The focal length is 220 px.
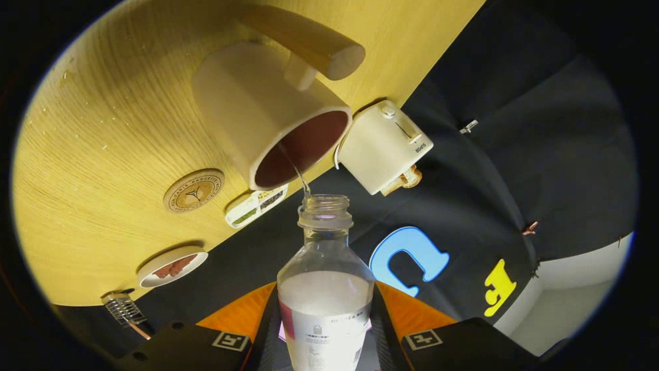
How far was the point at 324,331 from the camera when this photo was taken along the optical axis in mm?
92

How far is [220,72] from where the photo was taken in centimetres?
9.1

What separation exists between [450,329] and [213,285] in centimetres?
72.9

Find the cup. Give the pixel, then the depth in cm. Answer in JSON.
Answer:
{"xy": [271, 116], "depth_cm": 8.3}

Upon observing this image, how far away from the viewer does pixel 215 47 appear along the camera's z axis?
9.3 cm

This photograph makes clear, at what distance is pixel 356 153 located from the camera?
19.06 inches

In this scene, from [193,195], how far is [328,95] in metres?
0.225

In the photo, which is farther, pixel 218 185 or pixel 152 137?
pixel 218 185

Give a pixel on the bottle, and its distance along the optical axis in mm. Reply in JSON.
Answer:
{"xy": [325, 290], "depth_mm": 99}

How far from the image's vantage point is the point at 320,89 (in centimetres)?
9.4

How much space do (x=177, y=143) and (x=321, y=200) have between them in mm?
137

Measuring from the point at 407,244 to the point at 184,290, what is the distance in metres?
0.832

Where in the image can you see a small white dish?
[172,266]

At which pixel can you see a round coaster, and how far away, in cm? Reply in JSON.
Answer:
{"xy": [193, 190], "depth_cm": 22.3}

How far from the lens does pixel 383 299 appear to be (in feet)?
0.342

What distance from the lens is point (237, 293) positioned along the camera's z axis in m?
0.568

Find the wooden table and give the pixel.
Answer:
[100, 145]

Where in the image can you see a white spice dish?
(256,204)

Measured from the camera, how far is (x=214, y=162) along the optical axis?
8.60 inches

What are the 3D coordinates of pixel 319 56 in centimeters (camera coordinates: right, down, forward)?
(-0.4, -5.2, 6.3)

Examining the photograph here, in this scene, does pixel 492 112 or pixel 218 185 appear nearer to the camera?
pixel 218 185

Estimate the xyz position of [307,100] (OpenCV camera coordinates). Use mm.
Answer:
(-10, -43, 87)

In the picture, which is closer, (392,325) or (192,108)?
(392,325)
